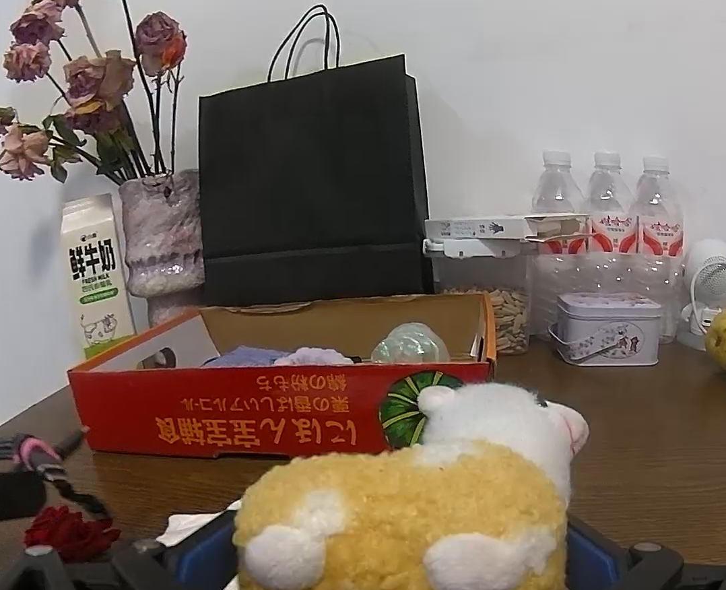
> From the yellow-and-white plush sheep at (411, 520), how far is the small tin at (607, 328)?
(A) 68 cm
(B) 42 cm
B
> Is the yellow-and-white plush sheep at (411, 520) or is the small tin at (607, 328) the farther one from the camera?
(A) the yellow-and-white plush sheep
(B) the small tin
B
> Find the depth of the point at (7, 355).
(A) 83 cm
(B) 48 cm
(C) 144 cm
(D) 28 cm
A
